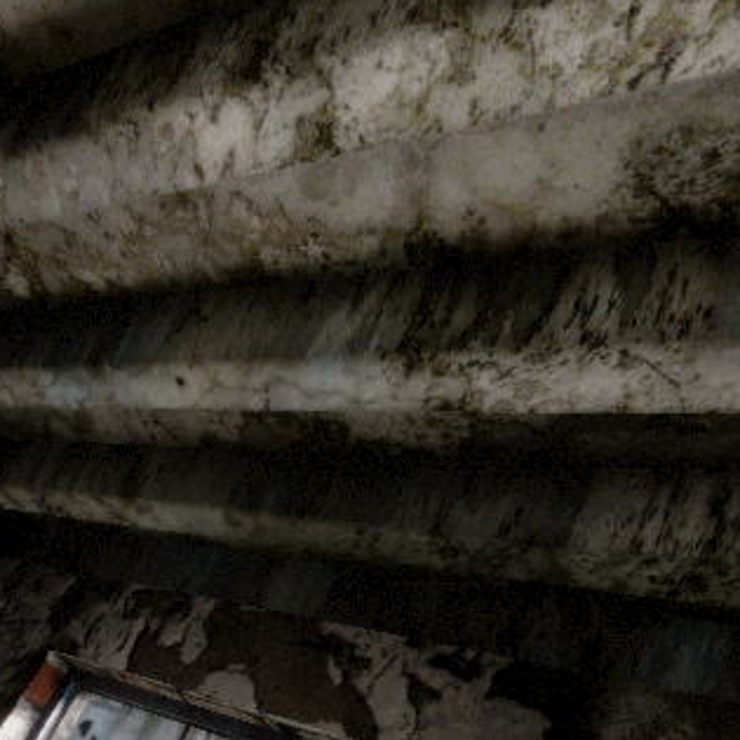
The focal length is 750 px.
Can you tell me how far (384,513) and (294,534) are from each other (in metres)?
0.29

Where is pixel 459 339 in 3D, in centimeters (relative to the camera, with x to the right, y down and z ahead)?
(14, -4, 133)

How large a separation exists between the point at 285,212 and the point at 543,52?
23.8 inches

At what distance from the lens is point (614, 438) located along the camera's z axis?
1.59 m

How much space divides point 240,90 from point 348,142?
0.17 metres

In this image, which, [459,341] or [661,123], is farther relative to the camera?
[459,341]

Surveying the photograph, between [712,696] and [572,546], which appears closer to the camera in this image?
[572,546]

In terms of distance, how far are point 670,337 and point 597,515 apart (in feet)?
1.75

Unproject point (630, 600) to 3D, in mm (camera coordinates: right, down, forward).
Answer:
(614, 573, 1932)

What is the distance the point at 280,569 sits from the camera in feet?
7.80

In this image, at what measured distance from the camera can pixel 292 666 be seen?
84.0 inches

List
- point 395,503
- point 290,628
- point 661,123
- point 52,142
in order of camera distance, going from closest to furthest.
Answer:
point 661,123 → point 52,142 → point 395,503 → point 290,628

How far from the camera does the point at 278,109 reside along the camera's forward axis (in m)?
1.12

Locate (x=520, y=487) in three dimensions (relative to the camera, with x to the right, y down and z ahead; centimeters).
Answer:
(31, 26, 169)

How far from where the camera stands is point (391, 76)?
104 centimetres

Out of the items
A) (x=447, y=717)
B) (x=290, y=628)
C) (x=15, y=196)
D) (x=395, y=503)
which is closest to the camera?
(x=15, y=196)

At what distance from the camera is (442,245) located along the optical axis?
1.40 m

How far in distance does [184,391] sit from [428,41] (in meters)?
0.94

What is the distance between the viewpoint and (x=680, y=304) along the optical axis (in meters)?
1.21

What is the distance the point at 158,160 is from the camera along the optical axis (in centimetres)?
125

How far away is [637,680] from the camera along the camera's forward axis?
1.86 m

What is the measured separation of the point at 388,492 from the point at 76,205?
0.95m

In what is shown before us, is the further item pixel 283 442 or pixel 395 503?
pixel 283 442
